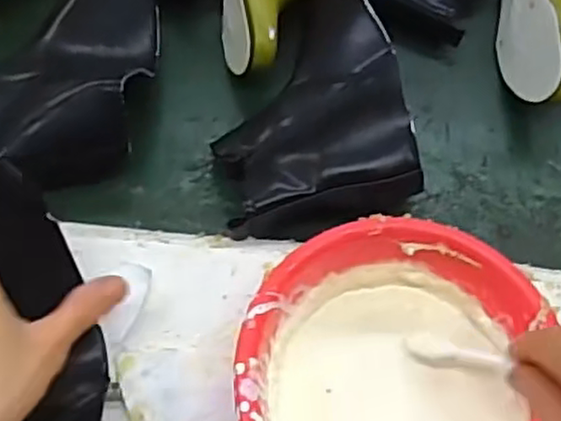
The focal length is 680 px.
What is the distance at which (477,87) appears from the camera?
2.106 ft

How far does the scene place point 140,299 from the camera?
469mm

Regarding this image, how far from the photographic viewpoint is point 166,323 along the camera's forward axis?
1.550 feet

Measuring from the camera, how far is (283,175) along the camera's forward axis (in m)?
0.515

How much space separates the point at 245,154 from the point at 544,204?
257 mm

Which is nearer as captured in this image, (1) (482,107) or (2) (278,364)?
(2) (278,364)

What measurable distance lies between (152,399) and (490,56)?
45.3 centimetres

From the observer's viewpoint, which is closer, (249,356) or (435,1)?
(249,356)

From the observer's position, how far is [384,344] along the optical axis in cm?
44.7

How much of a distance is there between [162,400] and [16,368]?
122 millimetres

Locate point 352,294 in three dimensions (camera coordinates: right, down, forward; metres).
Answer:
(0.050, 0.058, 0.468)

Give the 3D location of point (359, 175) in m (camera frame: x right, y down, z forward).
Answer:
(0.060, -0.027, 0.505)

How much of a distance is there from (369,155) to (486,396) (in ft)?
0.619

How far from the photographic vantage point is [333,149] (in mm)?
517

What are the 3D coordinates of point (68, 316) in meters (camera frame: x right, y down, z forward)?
(-0.118, 0.059, 0.386)

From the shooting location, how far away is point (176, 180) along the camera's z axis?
58.2cm

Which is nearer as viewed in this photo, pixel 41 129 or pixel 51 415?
pixel 51 415

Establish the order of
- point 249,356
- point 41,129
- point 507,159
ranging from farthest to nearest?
point 507,159 → point 41,129 → point 249,356

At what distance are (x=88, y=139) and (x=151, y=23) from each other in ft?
0.482

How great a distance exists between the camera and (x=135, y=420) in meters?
0.436

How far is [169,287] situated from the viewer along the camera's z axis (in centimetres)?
48.6

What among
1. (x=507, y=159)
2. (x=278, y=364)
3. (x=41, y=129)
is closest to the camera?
(x=278, y=364)

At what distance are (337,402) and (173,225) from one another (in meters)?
0.205
